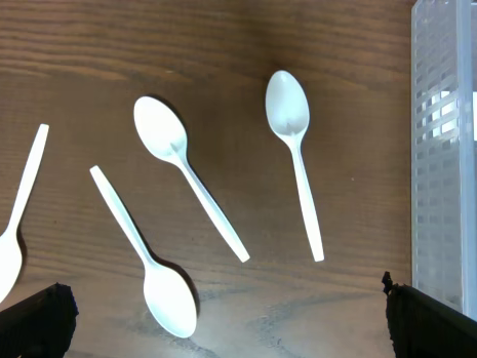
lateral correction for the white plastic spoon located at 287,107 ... right
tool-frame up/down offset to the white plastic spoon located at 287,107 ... up by 0.005 m
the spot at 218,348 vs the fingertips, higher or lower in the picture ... lower
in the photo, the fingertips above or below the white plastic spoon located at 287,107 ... below
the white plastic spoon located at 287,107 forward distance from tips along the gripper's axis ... 0.224 m
